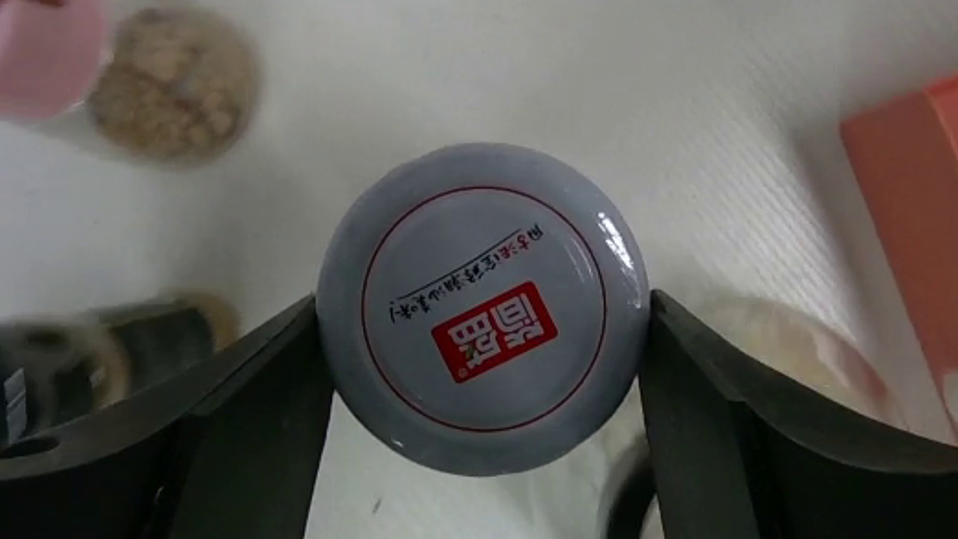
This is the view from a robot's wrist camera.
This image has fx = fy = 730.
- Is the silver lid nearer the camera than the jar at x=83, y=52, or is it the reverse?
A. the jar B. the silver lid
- B.
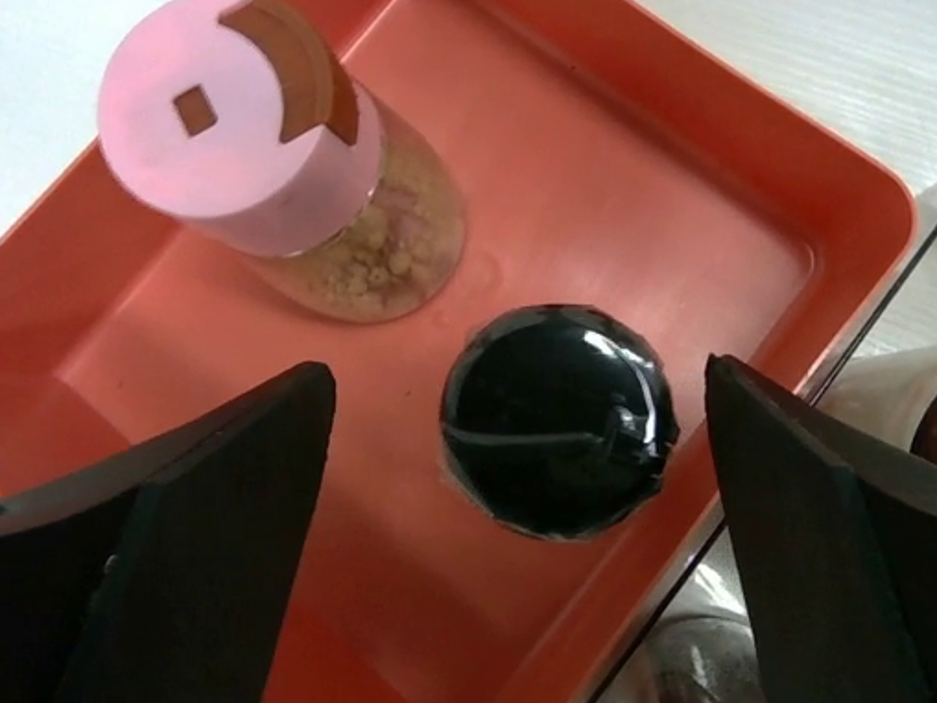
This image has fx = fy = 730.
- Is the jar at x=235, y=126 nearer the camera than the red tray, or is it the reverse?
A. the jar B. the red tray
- A.
